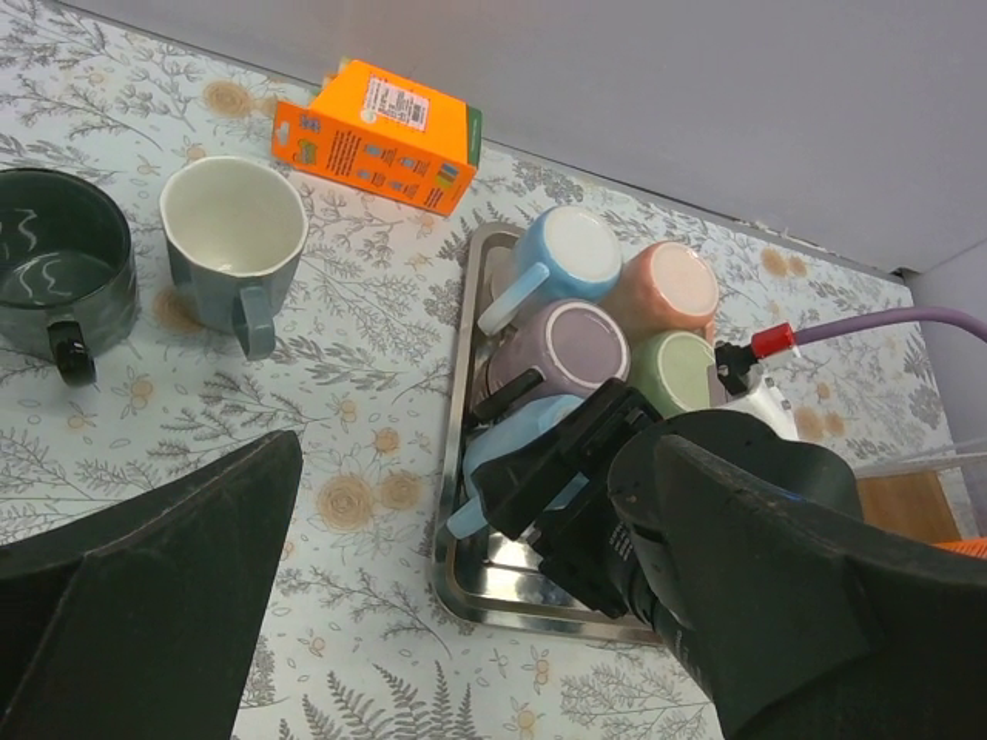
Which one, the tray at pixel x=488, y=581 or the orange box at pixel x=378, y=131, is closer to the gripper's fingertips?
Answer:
the tray
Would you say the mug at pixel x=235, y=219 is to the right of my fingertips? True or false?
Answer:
false
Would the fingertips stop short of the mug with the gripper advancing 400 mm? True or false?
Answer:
false
